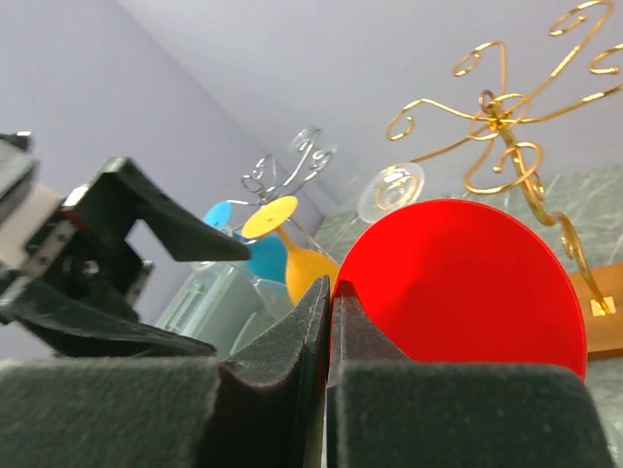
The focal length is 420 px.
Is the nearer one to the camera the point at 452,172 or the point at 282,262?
the point at 282,262

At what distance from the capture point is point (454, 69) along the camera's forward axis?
25.88 inches

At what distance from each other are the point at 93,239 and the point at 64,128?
0.638m

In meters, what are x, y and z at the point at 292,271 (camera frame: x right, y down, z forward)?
(-0.022, 0.046, 0.532)

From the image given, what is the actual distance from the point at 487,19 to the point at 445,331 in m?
0.581

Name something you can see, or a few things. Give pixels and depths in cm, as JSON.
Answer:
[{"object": "bowl", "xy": [465, 283], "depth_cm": 14.2}]

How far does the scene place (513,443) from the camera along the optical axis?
2.8 cm

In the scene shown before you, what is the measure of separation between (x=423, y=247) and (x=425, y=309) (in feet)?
0.071

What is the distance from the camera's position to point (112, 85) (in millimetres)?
896

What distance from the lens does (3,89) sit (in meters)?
0.785

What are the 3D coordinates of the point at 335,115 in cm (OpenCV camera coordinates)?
(5.1, -24.7, 87.8)

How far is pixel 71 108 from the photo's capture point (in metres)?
0.848

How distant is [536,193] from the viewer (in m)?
0.380

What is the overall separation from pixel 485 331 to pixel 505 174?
0.709 meters

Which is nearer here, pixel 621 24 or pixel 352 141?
pixel 621 24

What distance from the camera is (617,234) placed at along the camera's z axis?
1.812 feet

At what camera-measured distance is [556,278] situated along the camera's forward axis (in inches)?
5.21

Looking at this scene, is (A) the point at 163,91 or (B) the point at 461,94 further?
(A) the point at 163,91
